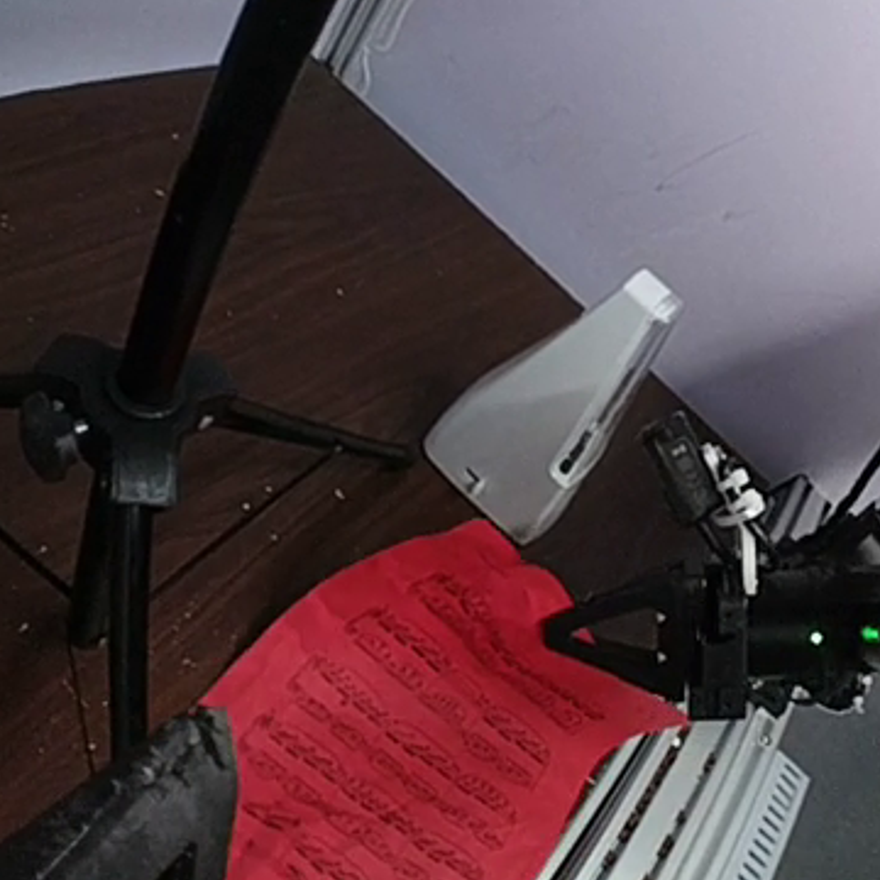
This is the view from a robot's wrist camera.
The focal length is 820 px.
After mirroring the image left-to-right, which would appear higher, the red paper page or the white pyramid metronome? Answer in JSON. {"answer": "the white pyramid metronome"}
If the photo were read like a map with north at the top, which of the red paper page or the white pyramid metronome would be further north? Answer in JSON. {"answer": "the white pyramid metronome"}
